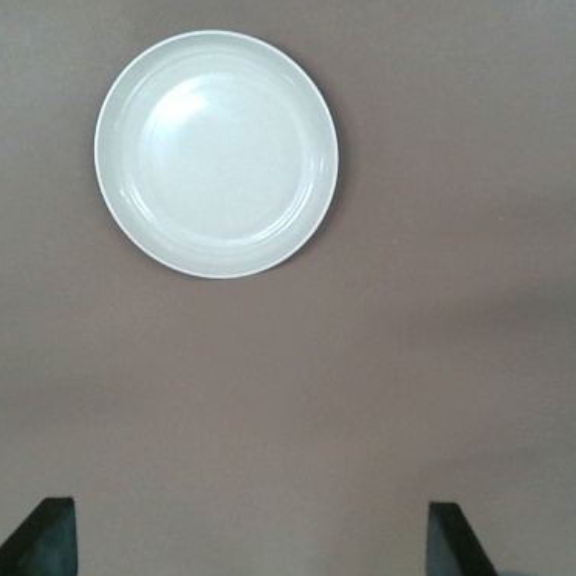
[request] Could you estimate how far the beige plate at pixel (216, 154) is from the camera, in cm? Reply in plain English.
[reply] The estimated depth of the beige plate at pixel (216, 154) from the camera is 50.4 cm.
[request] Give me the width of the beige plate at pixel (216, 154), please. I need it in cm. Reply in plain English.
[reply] The real-world width of the beige plate at pixel (216, 154) is close to 20.1 cm.
